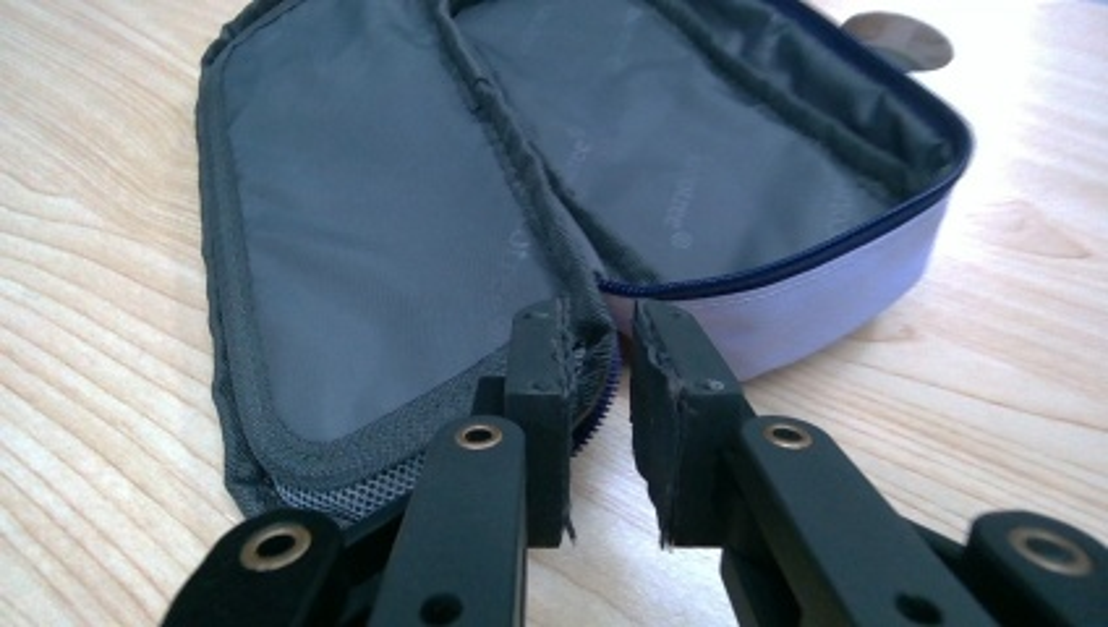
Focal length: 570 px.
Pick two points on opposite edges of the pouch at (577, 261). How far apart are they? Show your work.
Physical size ≈ 21.2 cm
Endpoints: (207, 261), (923, 261)
Size in pixels = 923 - 207 = 716 px
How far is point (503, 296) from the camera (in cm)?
16.5
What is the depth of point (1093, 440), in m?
0.153
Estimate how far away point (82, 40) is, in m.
0.254
